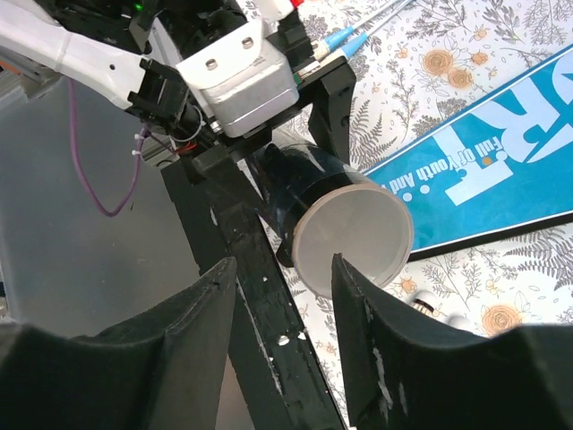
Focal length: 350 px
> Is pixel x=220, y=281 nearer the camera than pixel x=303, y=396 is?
yes
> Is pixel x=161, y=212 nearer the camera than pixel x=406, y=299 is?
no
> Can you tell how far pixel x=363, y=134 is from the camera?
That's 518 mm.
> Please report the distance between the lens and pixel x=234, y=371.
It's roughly 511 mm from the lens.
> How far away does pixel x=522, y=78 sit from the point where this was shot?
About 462 mm from the camera.
